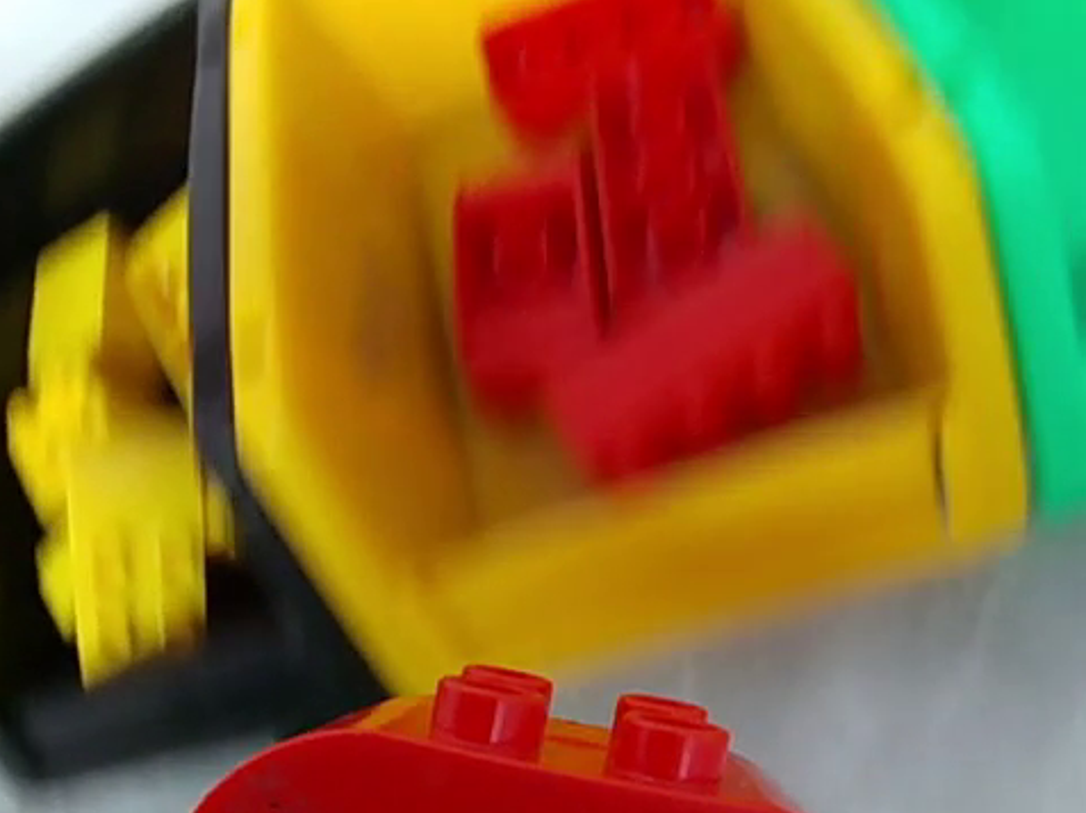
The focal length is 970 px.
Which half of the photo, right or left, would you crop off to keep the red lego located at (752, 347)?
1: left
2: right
1
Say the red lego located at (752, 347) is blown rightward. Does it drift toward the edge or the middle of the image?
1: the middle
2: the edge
2
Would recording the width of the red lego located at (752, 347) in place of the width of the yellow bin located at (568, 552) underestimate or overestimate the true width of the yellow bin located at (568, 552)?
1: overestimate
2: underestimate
2
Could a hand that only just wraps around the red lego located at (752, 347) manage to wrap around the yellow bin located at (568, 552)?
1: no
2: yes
1
